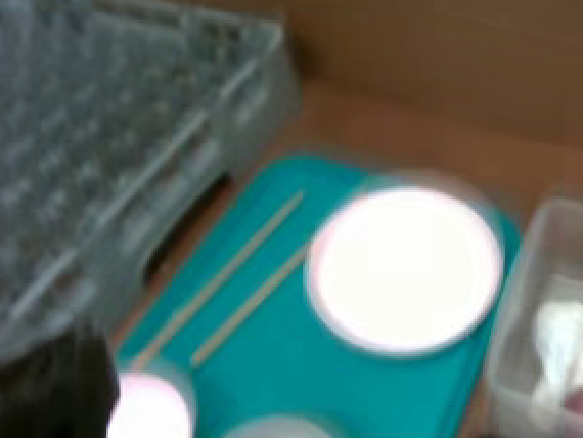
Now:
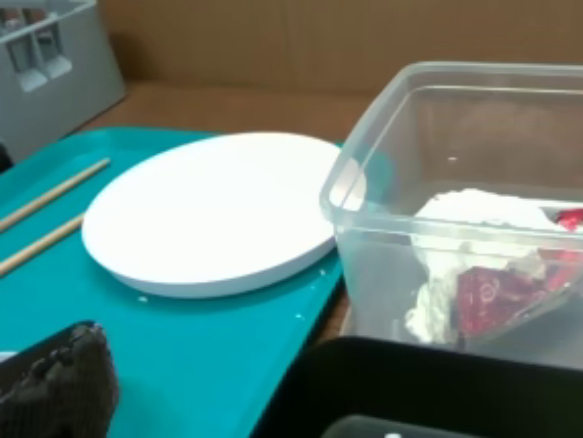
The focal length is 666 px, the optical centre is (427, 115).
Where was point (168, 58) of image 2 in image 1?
[335, 68]
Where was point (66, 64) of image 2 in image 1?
[263, 93]
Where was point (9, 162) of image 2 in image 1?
[231, 182]
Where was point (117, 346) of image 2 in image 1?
[341, 383]
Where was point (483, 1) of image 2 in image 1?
out of view
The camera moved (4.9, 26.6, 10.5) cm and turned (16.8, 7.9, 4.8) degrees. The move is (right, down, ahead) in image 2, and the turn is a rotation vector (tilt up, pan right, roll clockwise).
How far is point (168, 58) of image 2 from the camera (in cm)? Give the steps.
Match in image 1: (335, 68)
Lens distortion: small
Corrected for the turn = (335, 68) rotated by (-16.8, -7.9, -4.8) degrees = (240, 280)
Parallax in y = 280 − 58 = 222 px
Pixels from centre = 280 − 115 = 165 px
Depth = (focal length × move down − pixels from centre × move ahead) / parallax = (666 × 26.6 − 165 × 10.5) / 222 = (17715.6 − 1732.5) / 222 = 15983.1 / 222 = 72.0 cm
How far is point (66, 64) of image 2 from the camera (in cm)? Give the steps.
Match in image 1: (263, 93)
Lens distortion: small
Corrected for the turn = (263, 93) rotated by (-16.8, -7.9, -4.8) degrees = (160, 316)
Parallax in y = 316 − 64 = 252 px
Pixels from centre = 316 − 115 = 201 px
Depth = (focal length × move down − pixels from centre × move ahead) / parallax = (666 × 26.6 − 201 × 10.5) / 252 = (17715.6 − 2110.5) / 252 = 15605.1 / 252 = 61.9 cm
